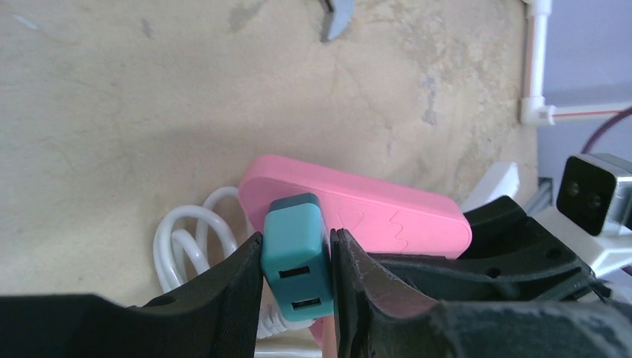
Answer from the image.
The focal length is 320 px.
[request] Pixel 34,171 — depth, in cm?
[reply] About 16 centimeters.
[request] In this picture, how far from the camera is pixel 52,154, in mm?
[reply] It's about 165 millimeters away.
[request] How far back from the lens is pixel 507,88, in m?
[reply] Approximately 0.51 meters.
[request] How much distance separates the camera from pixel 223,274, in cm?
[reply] Around 9 centimeters.
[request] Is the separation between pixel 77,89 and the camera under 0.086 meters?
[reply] No
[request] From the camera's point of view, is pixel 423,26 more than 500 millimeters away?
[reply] No
